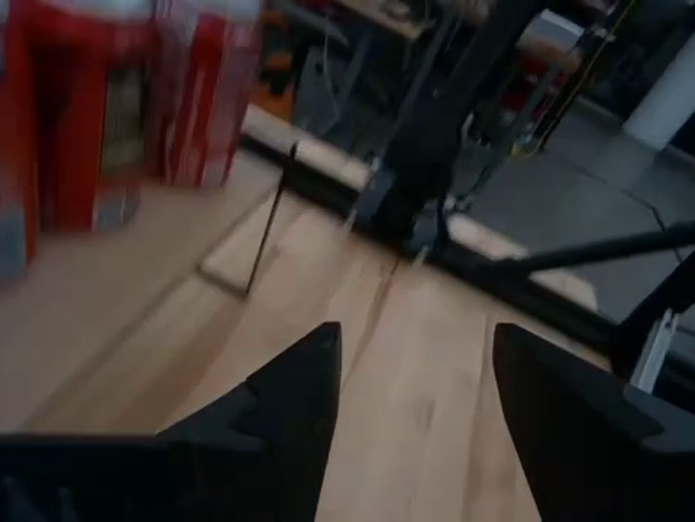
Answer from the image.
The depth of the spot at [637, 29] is 4.55 m.
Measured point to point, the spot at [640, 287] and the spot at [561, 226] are 0.65 m apart.
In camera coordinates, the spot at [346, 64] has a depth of 3.22 m.
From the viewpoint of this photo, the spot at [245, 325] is 0.46 m away.
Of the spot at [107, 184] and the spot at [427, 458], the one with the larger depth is the spot at [427, 458].
